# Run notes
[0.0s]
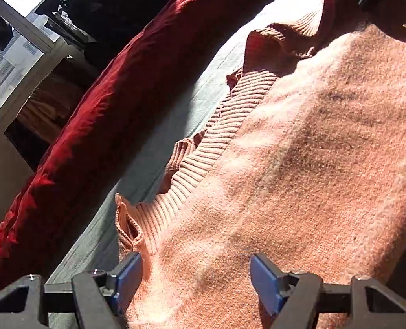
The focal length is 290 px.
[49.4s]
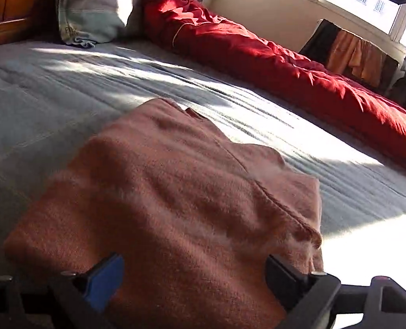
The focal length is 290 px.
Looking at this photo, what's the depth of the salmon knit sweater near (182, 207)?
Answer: 208 millimetres
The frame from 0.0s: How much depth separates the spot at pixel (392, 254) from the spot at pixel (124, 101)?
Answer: 529 millimetres
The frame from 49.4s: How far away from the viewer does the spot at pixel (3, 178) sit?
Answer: 230 millimetres
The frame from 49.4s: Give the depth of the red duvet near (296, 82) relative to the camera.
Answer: 824 millimetres
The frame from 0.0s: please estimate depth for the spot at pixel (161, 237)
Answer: 271 millimetres
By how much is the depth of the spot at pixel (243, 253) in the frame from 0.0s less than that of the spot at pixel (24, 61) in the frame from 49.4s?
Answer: 298 millimetres
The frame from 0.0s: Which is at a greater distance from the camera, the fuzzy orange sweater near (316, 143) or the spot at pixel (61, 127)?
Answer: the spot at pixel (61, 127)
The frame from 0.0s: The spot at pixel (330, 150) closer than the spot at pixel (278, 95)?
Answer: yes
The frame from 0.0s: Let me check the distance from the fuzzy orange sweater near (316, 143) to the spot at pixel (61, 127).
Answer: 1638 millimetres
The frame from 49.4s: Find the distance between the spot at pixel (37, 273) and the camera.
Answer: 145 millimetres
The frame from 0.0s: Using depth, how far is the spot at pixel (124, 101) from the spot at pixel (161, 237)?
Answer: 464 millimetres
